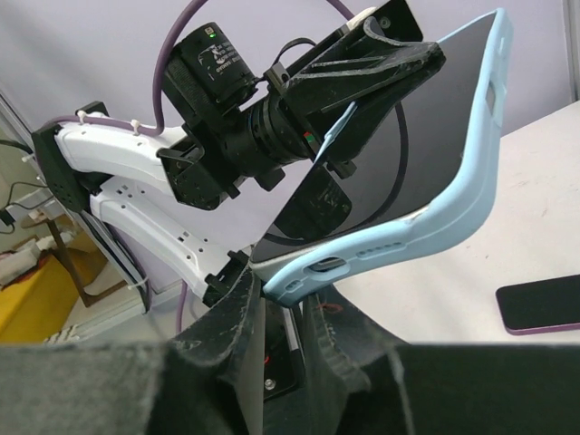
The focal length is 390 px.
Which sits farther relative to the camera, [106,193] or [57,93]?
[57,93]

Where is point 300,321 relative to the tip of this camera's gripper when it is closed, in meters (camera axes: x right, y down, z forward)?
(0.017, 0.137, 0.437)

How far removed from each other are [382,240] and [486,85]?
0.06 metres

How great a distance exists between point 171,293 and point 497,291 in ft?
2.04

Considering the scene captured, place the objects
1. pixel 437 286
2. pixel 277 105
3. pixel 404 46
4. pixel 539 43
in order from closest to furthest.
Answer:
pixel 404 46 → pixel 277 105 → pixel 437 286 → pixel 539 43

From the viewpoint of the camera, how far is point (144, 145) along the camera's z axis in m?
0.39

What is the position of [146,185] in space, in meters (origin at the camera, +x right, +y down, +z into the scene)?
(-0.189, -0.042, 0.513)

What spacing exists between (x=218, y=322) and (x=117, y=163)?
1.259 ft

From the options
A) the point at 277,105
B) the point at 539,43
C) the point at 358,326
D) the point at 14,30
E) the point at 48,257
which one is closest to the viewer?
the point at 358,326

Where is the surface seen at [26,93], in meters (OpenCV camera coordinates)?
(-0.458, -0.215, 0.676)

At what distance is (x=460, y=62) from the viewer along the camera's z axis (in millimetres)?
156

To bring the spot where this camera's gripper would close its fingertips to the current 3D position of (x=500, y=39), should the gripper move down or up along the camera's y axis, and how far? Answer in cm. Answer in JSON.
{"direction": "up", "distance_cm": 8.8}

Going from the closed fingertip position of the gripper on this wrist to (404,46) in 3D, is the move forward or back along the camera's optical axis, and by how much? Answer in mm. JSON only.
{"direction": "forward", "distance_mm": 56}

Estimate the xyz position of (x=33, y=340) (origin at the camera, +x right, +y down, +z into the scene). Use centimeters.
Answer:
(-167.8, 80.5, 253.2)

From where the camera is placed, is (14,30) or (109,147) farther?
(14,30)

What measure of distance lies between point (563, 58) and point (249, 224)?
2.400 ft

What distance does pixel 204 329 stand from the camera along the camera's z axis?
83mm

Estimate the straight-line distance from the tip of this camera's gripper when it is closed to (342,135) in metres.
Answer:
0.10

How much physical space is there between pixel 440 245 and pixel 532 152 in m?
0.75

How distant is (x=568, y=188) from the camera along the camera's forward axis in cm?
58.9

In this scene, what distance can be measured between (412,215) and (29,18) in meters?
0.78

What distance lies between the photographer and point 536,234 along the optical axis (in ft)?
1.77

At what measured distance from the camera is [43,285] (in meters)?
2.82

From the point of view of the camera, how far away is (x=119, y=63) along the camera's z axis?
2.222 ft

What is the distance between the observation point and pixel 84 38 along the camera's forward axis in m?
0.65

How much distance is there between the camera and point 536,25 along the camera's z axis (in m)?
0.75

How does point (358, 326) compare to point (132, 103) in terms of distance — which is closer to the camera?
point (358, 326)
